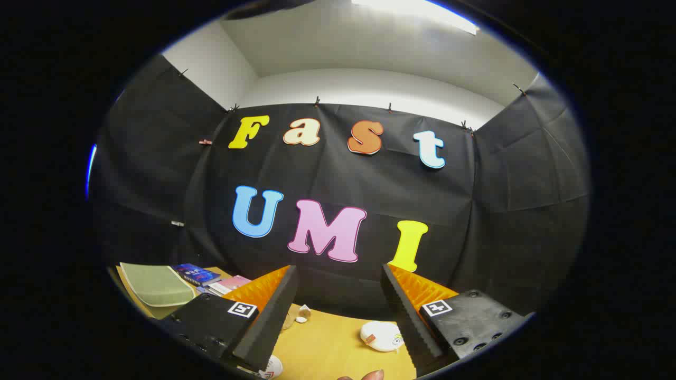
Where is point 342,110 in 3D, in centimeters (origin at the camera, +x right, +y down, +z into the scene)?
(-0.1, -60.0, 92.3)

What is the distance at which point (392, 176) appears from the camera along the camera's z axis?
2.704 feet

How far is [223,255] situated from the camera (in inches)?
33.65

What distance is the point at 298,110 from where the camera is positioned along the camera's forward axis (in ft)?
3.211

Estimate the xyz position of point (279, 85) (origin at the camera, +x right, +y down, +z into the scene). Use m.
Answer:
(-0.595, -1.203, 1.229)

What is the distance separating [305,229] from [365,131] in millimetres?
665

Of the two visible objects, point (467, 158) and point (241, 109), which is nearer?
point (467, 158)

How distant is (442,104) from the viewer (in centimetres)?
96.5

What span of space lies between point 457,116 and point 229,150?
5.428 feet

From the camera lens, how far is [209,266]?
83.1 cm

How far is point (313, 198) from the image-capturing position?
33.35 inches

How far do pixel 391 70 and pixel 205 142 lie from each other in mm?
1728

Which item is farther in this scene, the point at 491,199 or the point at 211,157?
the point at 211,157

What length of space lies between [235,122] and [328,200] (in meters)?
1.057

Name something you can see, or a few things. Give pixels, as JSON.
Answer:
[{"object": "small white rounded shoe", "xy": [381, 335]}, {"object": "blue-covered book", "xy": [196, 274]}]

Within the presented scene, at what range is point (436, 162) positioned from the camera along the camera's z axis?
0.799 metres

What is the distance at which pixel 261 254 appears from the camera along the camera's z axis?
0.821 m

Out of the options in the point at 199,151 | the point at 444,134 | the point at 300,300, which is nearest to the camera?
the point at 300,300
